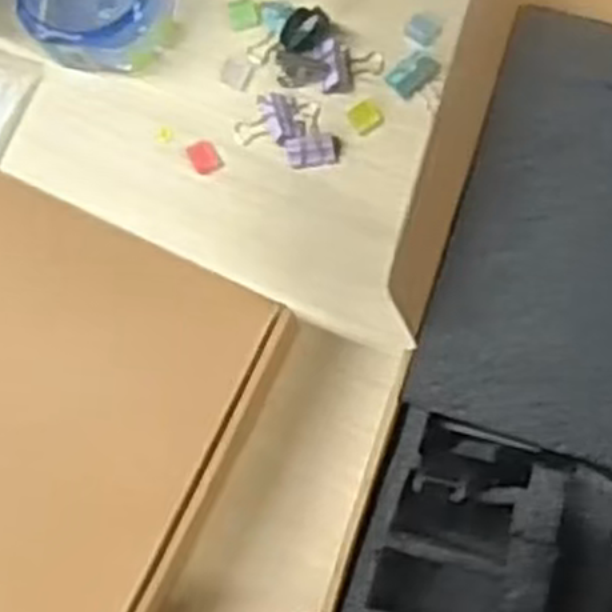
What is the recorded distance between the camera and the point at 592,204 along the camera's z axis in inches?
24.18

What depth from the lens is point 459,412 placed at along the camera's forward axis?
2.068 ft

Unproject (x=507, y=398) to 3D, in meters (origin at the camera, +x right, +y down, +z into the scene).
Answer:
(0.120, 0.055, 0.628)

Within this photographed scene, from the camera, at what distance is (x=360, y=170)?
0.747 m

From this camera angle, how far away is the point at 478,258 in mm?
627

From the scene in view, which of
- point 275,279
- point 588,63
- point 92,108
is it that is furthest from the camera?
point 92,108

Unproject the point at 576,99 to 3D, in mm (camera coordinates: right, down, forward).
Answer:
(156, -119, 609)

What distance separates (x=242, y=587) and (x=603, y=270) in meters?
0.320

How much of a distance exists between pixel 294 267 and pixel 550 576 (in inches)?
10.22

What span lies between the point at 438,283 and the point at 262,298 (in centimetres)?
12.7

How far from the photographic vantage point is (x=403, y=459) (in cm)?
64.6

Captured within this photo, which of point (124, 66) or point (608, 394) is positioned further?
point (124, 66)

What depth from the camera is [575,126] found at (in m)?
0.611

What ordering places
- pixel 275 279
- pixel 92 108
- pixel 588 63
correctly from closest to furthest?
pixel 588 63 < pixel 275 279 < pixel 92 108

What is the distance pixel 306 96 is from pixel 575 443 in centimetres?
30.8

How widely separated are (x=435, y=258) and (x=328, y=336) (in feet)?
0.448

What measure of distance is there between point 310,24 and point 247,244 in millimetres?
163

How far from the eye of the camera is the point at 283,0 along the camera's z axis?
2.519 ft

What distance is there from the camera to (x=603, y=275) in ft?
2.020

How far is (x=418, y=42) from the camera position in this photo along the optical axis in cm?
75.4

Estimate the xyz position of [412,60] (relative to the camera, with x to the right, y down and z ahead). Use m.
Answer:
(0.076, -0.173, 0.753)

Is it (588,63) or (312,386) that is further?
(312,386)

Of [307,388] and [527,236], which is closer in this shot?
[527,236]
